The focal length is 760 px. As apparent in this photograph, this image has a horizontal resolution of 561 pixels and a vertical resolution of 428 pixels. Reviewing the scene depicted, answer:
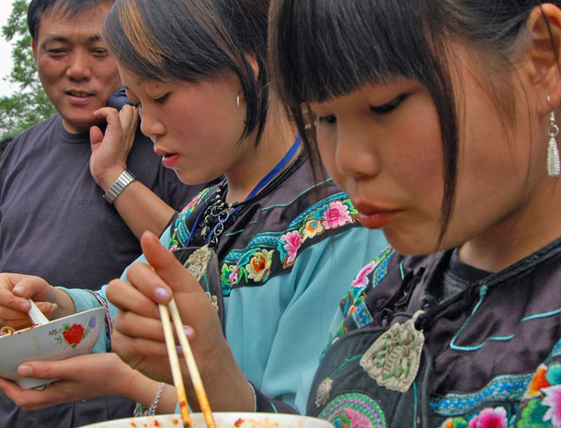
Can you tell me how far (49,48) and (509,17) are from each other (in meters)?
2.27

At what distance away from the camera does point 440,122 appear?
1.10m

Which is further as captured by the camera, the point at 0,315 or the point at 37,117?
the point at 37,117

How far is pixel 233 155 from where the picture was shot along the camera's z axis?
201cm

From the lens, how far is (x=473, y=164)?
1113 millimetres

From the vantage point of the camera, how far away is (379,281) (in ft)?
5.02

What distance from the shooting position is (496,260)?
1.31 meters

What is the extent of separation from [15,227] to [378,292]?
6.00 feet

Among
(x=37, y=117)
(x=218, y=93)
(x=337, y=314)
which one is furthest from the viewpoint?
(x=37, y=117)

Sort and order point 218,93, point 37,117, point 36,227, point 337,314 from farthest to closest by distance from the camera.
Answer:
point 37,117 > point 36,227 > point 218,93 > point 337,314

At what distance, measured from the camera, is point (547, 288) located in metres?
1.16

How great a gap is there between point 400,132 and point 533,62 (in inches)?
9.3

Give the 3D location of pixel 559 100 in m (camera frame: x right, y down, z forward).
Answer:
(0.43, -0.17, 1.16)

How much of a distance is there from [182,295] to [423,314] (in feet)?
1.41

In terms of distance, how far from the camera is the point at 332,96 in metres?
1.18

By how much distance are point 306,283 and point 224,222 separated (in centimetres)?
37

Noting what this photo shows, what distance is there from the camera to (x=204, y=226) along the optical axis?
215 centimetres

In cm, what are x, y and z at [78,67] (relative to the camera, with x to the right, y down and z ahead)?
(-78, -57, 296)

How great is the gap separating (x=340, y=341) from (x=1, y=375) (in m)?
1.06

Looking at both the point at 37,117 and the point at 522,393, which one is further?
the point at 37,117

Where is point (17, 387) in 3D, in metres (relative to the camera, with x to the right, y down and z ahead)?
(-0.71, 0.47, 2.07)

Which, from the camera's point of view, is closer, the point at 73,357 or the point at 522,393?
the point at 522,393

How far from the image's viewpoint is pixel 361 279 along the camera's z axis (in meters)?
1.58
